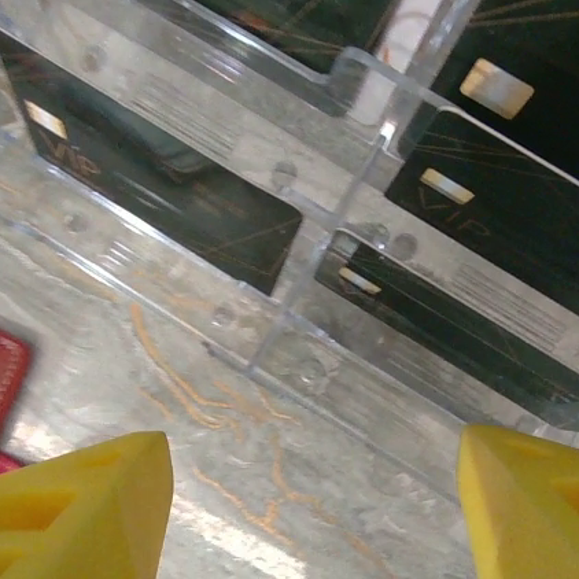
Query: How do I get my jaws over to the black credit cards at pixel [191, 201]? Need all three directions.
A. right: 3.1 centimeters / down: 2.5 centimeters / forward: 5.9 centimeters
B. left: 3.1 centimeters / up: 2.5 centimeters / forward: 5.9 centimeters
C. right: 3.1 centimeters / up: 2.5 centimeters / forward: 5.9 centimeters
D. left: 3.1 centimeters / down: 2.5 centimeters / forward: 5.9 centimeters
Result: B.
